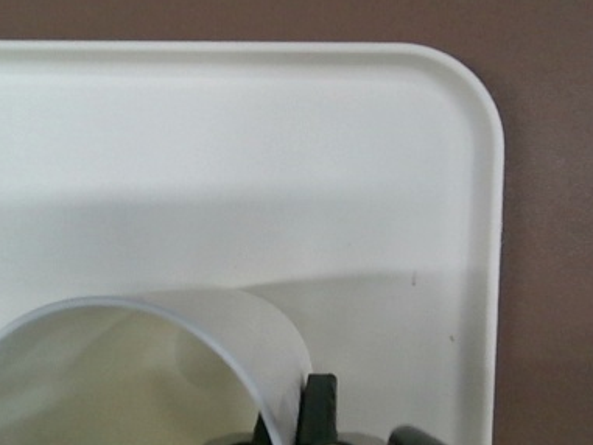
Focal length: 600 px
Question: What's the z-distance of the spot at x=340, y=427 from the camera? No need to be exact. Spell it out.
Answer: Eight inches.

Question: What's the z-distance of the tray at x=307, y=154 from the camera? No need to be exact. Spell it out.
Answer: Eight inches.

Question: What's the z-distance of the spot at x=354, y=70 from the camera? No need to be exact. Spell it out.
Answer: Eight inches.

